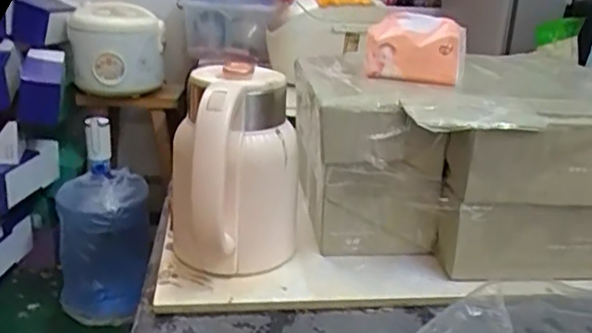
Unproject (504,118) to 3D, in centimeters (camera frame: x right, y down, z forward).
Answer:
(22.0, -5.1, 61.5)

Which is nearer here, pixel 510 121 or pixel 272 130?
pixel 510 121

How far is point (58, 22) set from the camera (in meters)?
2.07

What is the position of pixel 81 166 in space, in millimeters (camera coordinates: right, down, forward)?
(-681, -1, 1856)

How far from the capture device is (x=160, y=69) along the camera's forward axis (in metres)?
2.08

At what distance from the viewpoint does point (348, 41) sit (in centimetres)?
182.7

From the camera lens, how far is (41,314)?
1819 mm

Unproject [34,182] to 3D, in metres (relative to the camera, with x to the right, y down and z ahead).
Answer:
(-0.816, 0.051, 1.826)

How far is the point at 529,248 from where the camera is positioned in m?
0.67

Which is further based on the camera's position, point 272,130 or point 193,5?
point 193,5

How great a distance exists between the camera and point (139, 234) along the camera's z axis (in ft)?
5.59

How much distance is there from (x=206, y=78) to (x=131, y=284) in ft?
3.82

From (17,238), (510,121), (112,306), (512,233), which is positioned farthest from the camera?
(17,238)

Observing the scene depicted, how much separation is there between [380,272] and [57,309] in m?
1.48

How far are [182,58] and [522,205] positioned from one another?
63.94 inches

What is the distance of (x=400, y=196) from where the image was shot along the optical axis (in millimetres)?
670

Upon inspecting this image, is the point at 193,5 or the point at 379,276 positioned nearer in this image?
the point at 379,276

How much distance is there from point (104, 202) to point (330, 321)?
4.123ft

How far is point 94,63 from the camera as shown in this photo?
74.87 inches

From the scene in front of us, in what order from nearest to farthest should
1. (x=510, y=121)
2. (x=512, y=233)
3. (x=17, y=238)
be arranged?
1. (x=510, y=121)
2. (x=512, y=233)
3. (x=17, y=238)

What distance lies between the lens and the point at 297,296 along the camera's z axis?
64.0cm

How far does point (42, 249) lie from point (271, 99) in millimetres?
1605

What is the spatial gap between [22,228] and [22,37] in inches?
25.98
